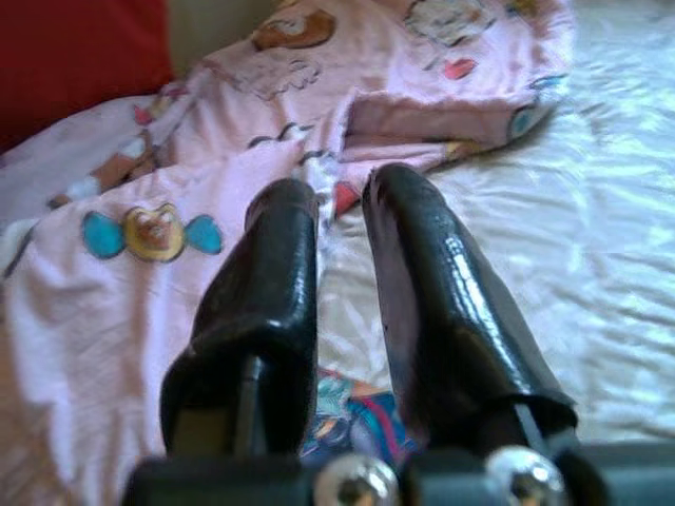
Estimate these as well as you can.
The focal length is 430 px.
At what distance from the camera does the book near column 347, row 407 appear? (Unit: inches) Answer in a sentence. Seen from the camera, the book near column 347, row 407 lies at a depth of 14.6 in.
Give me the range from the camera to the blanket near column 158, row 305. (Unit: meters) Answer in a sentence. The distance from the camera to the blanket near column 158, row 305 is 0.408 m.
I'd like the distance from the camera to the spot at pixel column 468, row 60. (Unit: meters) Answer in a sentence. The z-distance from the camera to the spot at pixel column 468, row 60 is 0.763 m.
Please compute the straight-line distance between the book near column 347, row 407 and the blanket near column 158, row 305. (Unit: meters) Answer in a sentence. The book near column 347, row 407 and the blanket near column 158, row 305 sit about 0.205 m from each other.
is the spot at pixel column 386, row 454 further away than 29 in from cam No
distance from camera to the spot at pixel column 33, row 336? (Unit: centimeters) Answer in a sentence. The depth of the spot at pixel column 33, row 336 is 37.4 cm.
